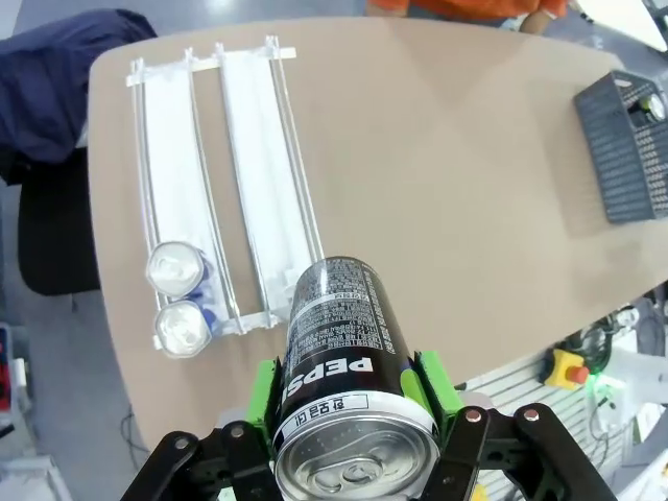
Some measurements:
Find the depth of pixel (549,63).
Approximately 0.624m.
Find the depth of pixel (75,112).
Approximately 0.663m.
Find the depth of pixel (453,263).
Approximately 0.533m.
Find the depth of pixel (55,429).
Approximately 1.124m.
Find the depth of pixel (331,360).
Approximately 0.120m.
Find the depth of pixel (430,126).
Approximately 0.538m.
